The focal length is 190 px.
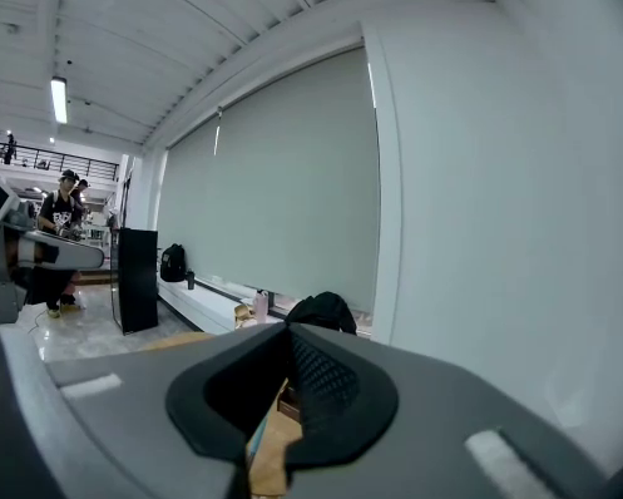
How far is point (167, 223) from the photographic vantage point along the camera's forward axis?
7.944 feet

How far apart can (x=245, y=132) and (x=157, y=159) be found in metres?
2.365

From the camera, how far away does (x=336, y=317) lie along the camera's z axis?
973 mm

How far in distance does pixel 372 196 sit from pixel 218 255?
150.8cm

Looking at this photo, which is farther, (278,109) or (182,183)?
(182,183)

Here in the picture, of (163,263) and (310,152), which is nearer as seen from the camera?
(310,152)

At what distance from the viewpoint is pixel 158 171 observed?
100.94 inches

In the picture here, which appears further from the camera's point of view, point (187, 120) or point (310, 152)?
point (187, 120)

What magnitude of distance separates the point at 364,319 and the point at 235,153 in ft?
5.965

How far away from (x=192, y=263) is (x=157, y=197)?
178.0 cm

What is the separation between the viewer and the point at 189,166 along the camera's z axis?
6.834ft

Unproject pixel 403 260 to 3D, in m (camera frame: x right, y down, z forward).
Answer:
(0.402, 0.050, 0.805)

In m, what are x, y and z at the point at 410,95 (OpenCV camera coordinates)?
(0.520, -0.748, 0.730)

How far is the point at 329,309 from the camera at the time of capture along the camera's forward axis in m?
1.006

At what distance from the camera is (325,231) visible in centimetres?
121.9

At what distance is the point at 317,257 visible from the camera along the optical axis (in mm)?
1249

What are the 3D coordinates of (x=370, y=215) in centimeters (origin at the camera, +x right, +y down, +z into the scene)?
(34.7, -19.8, 108.5)

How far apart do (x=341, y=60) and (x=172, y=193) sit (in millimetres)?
2772

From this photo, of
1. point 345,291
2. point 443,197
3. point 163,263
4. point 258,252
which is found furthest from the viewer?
point 163,263

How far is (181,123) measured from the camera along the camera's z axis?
6.672ft

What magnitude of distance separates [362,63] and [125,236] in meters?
2.456

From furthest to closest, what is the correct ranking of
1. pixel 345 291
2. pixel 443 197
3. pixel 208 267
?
pixel 208 267 > pixel 345 291 > pixel 443 197

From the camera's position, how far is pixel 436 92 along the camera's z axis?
0.664m
